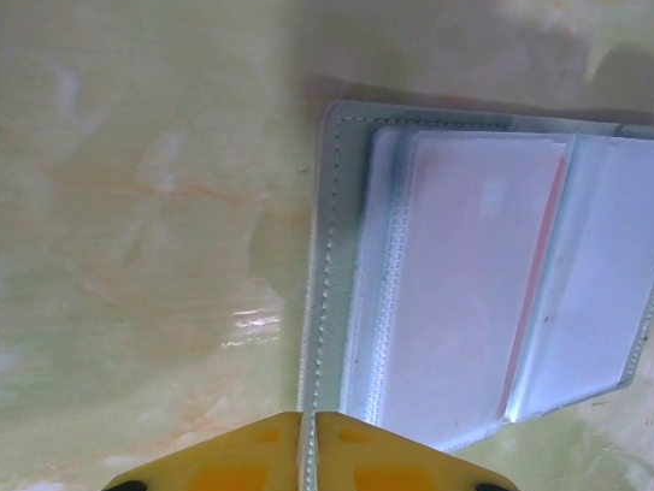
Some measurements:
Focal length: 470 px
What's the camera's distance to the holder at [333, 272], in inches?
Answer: The holder at [333, 272] is at a depth of 4.2 inches.
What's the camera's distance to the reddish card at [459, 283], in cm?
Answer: The reddish card at [459, 283] appears at a camera distance of 12.1 centimetres.
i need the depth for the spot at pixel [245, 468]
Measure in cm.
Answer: The spot at pixel [245, 468] has a depth from the camera of 6.9 centimetres.
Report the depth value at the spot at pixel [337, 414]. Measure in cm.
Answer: From the lens, the spot at pixel [337, 414] is about 8.7 centimetres away.
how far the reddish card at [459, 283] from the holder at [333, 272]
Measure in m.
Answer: The vector from the reddish card at [459, 283] to the holder at [333, 272] has a length of 0.035 metres.
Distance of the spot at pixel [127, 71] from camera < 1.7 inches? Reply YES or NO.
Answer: NO
